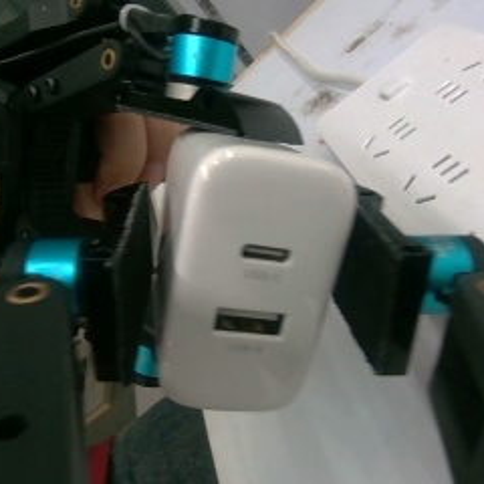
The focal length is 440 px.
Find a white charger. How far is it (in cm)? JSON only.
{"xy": [261, 202], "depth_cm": 8.5}
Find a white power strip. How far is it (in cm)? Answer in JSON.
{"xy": [480, 132], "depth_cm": 17.2}
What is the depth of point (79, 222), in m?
0.162
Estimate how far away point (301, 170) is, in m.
0.084
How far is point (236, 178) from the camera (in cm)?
8.3
